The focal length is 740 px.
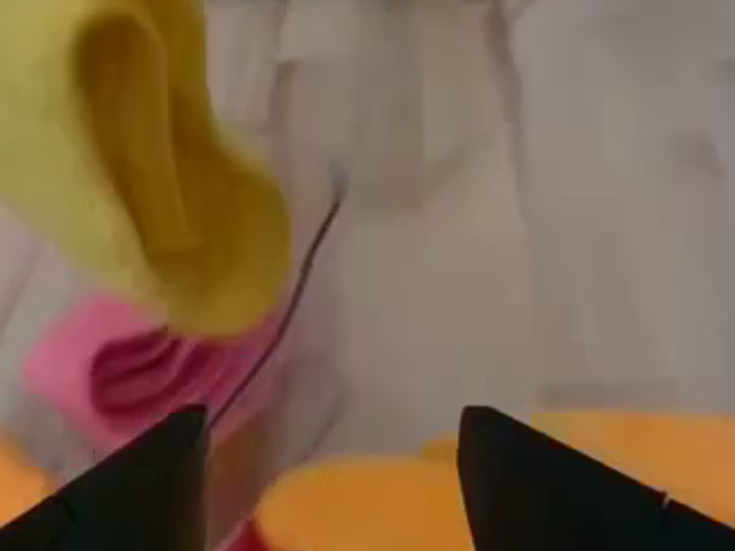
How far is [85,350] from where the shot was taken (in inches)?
10.04

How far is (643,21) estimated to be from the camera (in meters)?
0.463

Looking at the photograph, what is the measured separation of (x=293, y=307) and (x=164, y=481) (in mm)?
264

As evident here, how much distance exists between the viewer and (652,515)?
0.073 metres

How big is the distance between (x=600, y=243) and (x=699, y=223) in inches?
1.77

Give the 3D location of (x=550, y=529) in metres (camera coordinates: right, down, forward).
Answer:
(0.019, 0.027, 0.080)

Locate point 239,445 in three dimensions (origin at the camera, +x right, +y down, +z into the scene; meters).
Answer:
(-0.052, 0.069, 0.290)

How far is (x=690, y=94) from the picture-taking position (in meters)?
0.414

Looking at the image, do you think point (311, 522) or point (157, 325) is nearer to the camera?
point (311, 522)

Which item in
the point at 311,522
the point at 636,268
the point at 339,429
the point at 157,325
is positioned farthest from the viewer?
the point at 636,268

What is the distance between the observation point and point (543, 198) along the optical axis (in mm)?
371

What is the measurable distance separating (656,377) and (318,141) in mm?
221

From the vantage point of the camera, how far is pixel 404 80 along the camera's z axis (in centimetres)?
45.3

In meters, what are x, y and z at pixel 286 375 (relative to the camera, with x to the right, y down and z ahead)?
(-0.035, 0.043, 0.311)

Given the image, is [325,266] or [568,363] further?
[325,266]

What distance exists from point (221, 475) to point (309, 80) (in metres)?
0.273

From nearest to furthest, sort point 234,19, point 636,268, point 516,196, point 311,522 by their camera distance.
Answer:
1. point 311,522
2. point 636,268
3. point 516,196
4. point 234,19

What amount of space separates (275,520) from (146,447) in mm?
150

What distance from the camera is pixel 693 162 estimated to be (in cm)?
37.7

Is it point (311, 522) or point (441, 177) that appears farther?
point (441, 177)

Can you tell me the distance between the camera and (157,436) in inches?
3.52

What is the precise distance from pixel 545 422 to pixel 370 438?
0.236 ft

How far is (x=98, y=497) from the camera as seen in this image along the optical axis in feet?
0.232
